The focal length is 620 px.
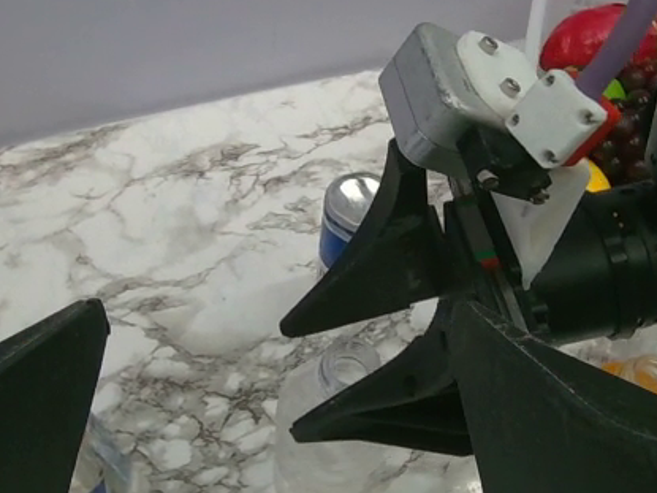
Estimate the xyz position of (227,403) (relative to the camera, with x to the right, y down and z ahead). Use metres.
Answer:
(-0.078, 0.121, 0.476)

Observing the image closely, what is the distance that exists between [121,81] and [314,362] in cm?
33.5

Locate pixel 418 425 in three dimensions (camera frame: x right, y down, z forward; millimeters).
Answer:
(37, 73, 257)

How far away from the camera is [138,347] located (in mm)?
495

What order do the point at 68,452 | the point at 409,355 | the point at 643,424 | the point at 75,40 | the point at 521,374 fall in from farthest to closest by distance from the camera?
the point at 75,40 → the point at 409,355 → the point at 68,452 → the point at 521,374 → the point at 643,424

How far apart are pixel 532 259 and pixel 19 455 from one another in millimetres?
162

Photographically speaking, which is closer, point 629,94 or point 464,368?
point 464,368

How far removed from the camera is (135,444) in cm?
45.3

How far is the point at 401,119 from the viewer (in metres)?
0.185

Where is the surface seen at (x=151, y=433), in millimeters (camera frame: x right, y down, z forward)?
(-133, 139, 459)

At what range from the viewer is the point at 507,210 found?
21.0 cm

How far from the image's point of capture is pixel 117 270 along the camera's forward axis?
1.748 ft

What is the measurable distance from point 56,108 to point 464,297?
51.0 centimetres

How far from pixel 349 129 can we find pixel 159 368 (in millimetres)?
310

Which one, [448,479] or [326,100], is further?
[326,100]

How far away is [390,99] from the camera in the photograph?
0.194 meters

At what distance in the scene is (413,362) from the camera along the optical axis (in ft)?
0.746

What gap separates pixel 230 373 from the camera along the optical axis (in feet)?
1.605

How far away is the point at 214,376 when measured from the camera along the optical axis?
19.16 inches

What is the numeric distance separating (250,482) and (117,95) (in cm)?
39.3

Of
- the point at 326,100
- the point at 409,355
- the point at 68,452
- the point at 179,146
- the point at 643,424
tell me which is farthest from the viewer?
the point at 326,100

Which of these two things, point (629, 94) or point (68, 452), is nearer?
point (68, 452)

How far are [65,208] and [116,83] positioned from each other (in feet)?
0.442
